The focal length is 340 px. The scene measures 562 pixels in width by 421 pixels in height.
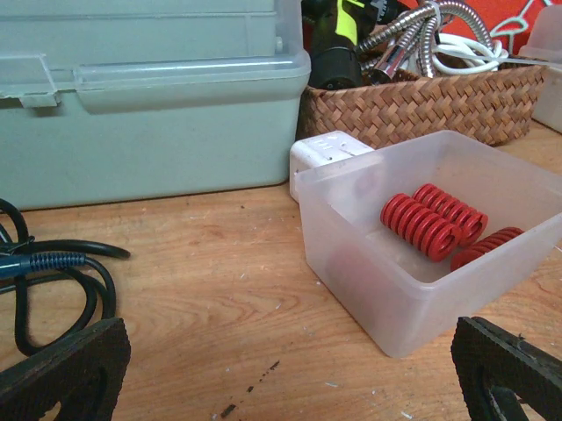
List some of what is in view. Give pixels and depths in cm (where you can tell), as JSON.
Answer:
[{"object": "clear plastic tub", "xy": [386, 281]}, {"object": "green toolbox", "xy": [140, 96], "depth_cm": 24.3}]

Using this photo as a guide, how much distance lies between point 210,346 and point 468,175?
21.9cm

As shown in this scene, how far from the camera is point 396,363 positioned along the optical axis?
0.619 feet

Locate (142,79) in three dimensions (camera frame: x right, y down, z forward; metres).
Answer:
(-0.100, -0.094, 0.236)

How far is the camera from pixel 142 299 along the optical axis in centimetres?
22.5

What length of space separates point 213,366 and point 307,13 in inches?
14.50

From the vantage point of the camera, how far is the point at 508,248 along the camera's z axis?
0.527 feet

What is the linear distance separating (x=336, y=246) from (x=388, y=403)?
8.3 centimetres

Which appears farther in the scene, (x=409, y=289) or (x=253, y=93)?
(x=253, y=93)

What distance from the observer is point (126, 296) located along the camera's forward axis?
22.7 centimetres

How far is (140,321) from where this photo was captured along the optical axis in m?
0.211

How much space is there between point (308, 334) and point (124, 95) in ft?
0.671

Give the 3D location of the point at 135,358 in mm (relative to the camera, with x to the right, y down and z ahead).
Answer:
(-86, 81, 192)

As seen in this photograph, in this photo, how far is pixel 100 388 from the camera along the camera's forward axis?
8.4 centimetres

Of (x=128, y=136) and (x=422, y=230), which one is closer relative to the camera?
(x=422, y=230)

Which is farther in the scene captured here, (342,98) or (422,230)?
(342,98)

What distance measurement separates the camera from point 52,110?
0.240 m

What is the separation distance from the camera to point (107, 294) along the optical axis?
22.0 centimetres
